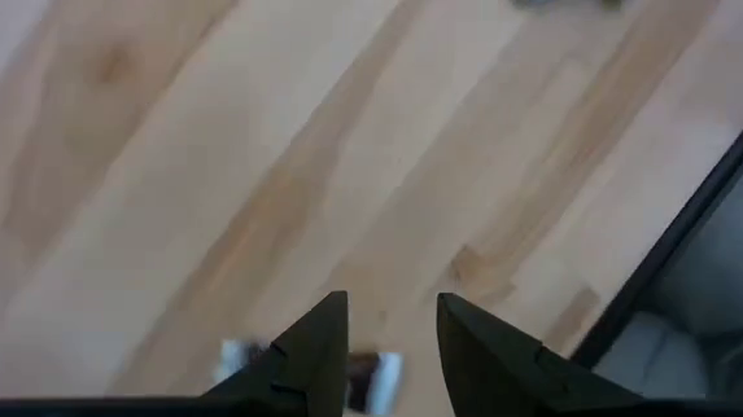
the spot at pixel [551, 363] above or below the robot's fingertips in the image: below
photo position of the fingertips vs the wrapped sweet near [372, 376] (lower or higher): higher
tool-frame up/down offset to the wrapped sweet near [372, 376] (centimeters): 6.6 down
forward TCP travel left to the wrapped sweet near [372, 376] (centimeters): 5.7
